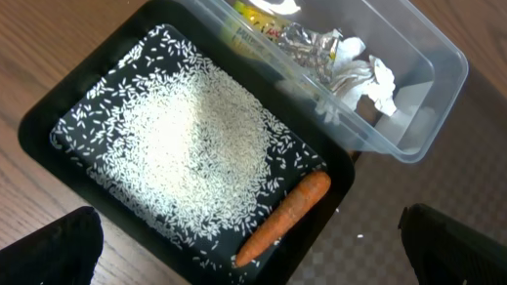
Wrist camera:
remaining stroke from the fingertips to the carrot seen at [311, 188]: 184 mm
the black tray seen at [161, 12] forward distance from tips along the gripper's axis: 262 mm
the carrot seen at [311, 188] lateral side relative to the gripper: right
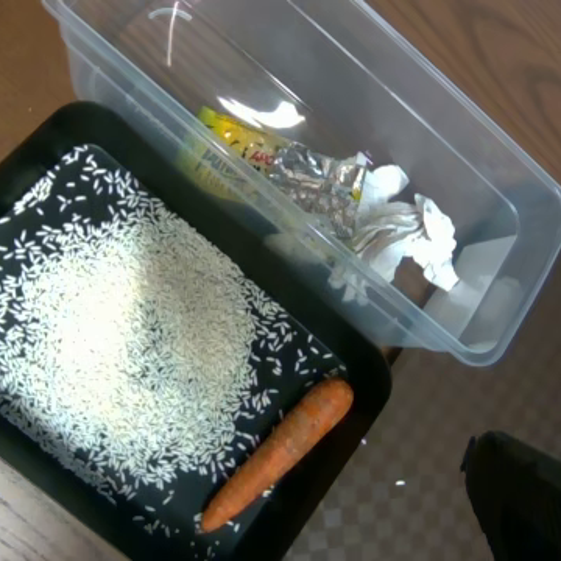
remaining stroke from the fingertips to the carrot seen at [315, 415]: 180 mm
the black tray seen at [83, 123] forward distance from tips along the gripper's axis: 261 mm
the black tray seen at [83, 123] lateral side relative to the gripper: left
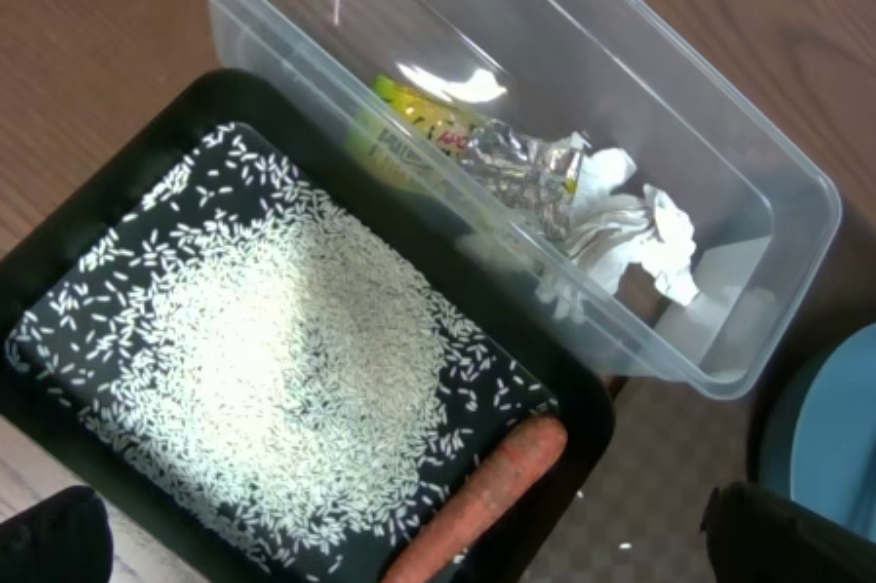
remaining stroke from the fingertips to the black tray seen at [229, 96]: 260 mm
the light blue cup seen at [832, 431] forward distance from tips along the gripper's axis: 247 mm
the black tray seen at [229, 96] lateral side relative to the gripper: left
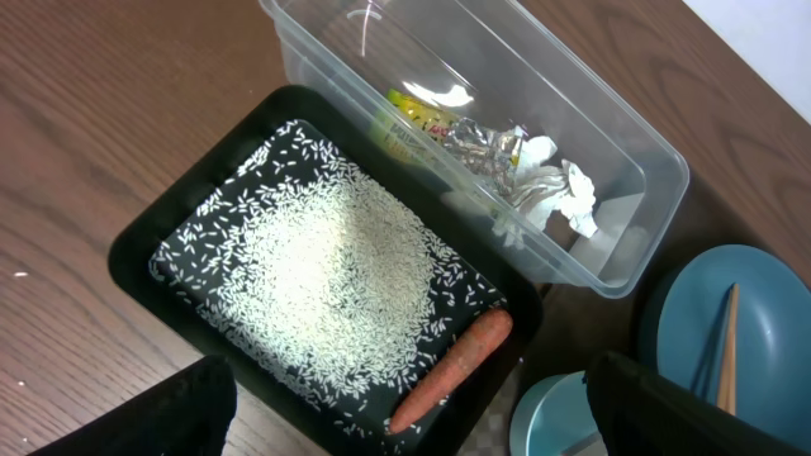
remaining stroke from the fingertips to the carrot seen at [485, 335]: 183 mm
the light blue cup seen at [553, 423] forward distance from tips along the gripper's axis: 141 mm
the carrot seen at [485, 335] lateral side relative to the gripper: right
